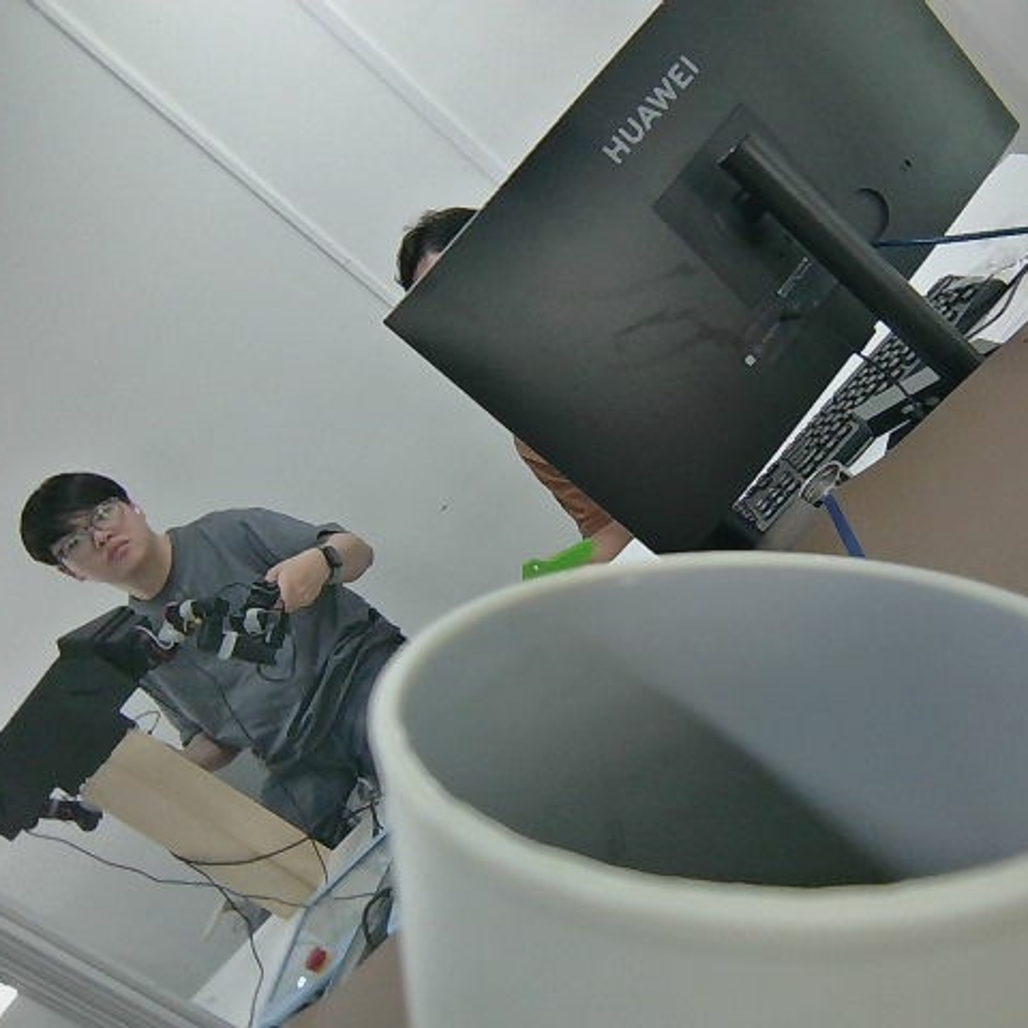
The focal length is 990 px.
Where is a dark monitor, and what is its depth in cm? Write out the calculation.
Position in the image: (628, 309)
Endpoints: (579, 99), (865, 342)
Size in pixels = √((865 - 579)² + (342 - 99)²) = 375 px
True size ≈ 31.6 cm
Distance from the camera = focal length × true size / size in pixels = 990 × 31.6 / 375 = 83.4 cm
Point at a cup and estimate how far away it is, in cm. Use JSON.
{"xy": [724, 791], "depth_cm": 14.8}
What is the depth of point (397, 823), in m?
0.10
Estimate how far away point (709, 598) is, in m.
0.14
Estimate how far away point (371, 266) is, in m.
2.54
